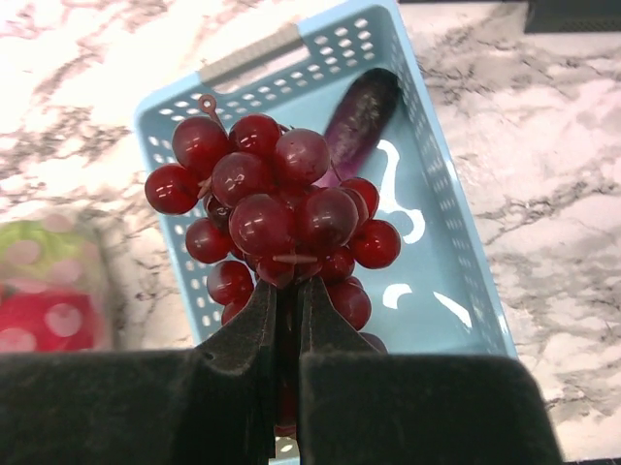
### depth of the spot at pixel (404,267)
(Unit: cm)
Approximately 32.3 cm.

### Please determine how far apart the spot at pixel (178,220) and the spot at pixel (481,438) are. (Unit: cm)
Approximately 29.2 cm.

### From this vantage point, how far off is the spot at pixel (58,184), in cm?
Approximately 41.2 cm.

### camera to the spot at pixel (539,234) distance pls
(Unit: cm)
Approximately 30.2 cm.

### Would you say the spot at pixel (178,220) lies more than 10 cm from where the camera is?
Yes.

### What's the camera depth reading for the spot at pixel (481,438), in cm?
Approximately 3.0 cm.

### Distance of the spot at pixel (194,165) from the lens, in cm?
Approximately 13.9 cm.

